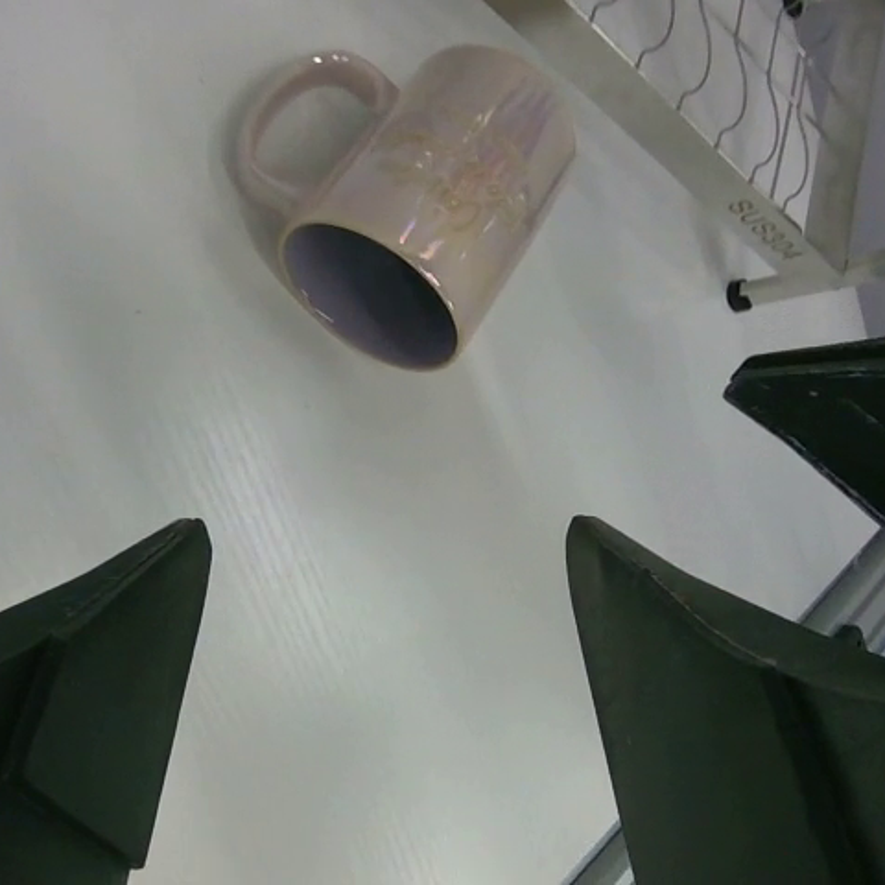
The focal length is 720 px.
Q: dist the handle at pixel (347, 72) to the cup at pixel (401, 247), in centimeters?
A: Straight line: 12.8 cm.
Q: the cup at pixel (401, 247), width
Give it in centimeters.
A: 13.2 cm or so.
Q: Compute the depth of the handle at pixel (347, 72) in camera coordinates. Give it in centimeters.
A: Maybe 33.1 cm.
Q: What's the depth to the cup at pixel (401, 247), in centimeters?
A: Looks like 25.8 cm.
